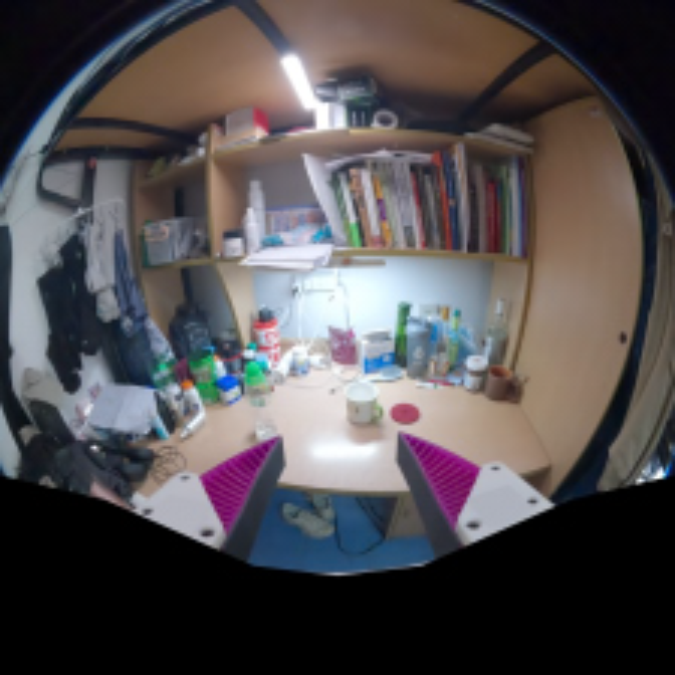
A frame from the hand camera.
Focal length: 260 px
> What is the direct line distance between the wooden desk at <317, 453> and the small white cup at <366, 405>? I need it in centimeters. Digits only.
18.3
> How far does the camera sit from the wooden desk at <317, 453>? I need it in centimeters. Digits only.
63.2
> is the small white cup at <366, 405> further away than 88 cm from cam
No.
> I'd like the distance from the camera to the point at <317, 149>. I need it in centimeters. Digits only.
67.6
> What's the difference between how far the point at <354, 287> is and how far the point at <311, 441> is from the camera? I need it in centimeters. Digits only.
44.5
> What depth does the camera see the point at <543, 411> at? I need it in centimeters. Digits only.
56.5
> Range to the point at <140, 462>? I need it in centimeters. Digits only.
46.7
